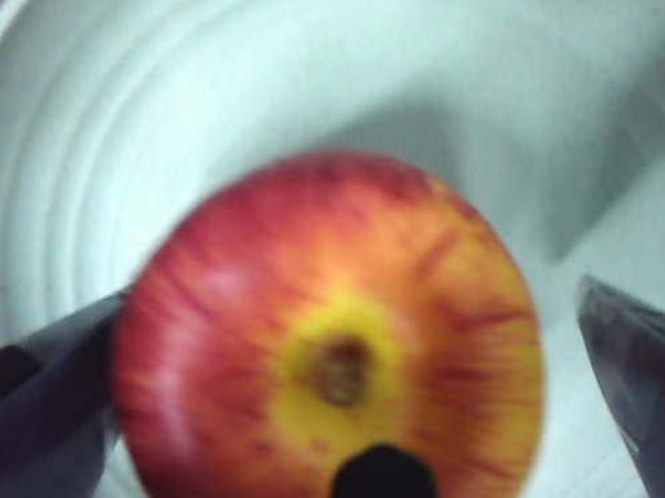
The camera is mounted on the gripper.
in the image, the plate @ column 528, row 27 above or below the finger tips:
above
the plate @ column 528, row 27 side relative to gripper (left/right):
right
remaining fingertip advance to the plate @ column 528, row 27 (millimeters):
20
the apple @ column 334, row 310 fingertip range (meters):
0.05
